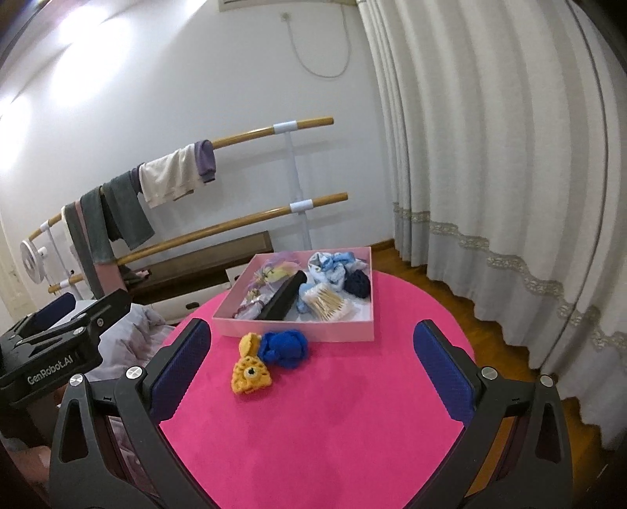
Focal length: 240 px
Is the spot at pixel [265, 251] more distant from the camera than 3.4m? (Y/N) N
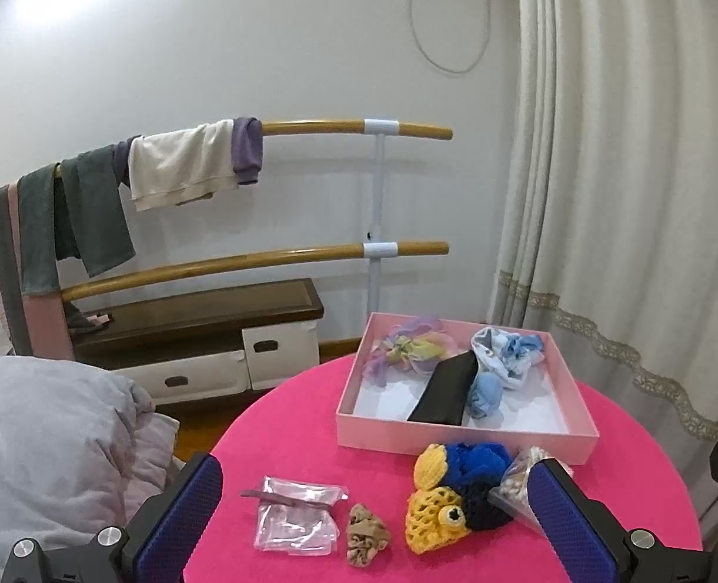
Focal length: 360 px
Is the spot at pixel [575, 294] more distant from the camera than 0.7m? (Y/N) Y
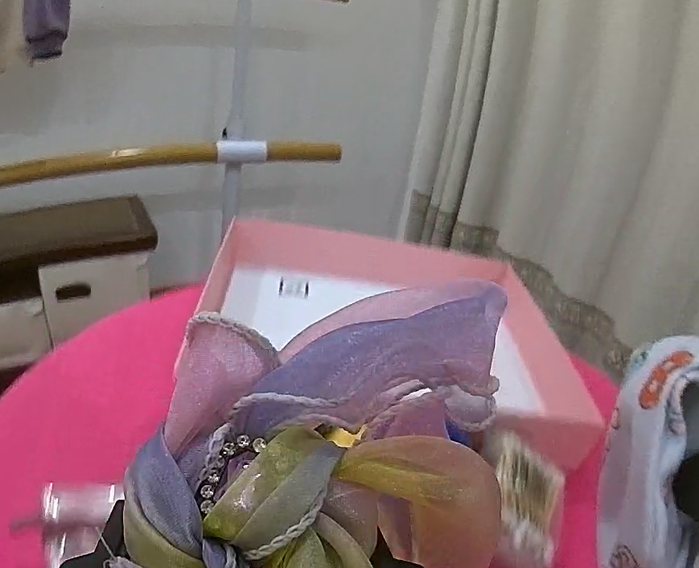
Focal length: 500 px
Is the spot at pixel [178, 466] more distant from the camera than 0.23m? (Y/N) N
